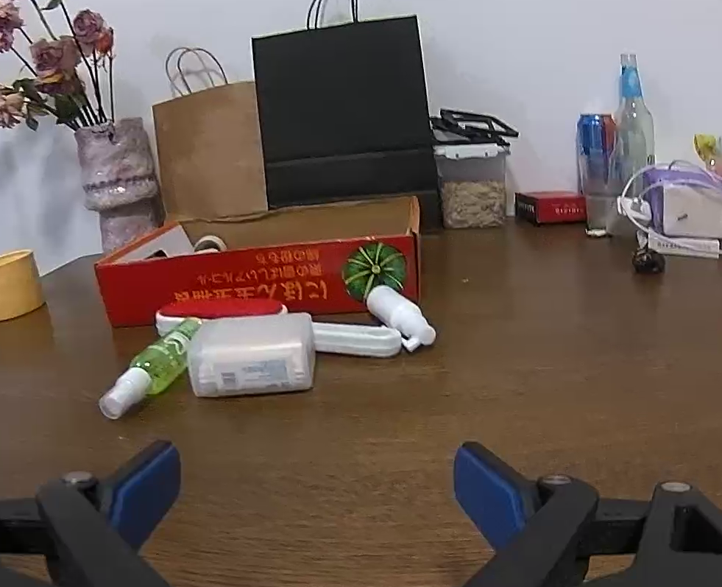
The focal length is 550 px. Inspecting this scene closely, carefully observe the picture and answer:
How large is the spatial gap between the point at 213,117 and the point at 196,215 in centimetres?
16.9

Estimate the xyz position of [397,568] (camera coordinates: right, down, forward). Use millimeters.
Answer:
(17, 118, 215)

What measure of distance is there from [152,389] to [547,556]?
0.357 meters

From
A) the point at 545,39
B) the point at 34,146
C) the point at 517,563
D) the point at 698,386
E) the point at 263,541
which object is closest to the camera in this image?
the point at 517,563

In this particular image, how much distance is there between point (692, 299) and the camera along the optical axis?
1.521ft

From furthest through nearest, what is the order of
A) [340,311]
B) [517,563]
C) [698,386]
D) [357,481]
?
[340,311]
[698,386]
[357,481]
[517,563]

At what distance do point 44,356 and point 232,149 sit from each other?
0.482m

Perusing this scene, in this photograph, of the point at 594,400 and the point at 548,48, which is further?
the point at 548,48

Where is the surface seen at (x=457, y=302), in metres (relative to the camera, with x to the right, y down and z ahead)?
(0.092, 0.008, 0.520)

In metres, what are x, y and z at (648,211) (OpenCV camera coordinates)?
(0.377, -0.110, 0.642)

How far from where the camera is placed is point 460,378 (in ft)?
1.225

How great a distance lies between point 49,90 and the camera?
28.51 inches

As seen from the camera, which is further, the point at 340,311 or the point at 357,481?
the point at 340,311

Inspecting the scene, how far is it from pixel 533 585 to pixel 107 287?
550 mm

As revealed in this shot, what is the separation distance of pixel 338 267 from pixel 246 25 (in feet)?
1.933

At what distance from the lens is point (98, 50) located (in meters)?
0.668

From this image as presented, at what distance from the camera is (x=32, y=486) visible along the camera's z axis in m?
0.281

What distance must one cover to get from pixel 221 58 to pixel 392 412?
76.9 centimetres

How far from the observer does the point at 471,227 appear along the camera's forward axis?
81.4 cm

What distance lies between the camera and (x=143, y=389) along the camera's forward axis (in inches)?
14.36

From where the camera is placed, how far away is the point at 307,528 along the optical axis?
9.61 inches

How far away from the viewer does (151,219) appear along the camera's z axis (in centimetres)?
91.3

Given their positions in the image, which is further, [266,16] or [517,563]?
[266,16]
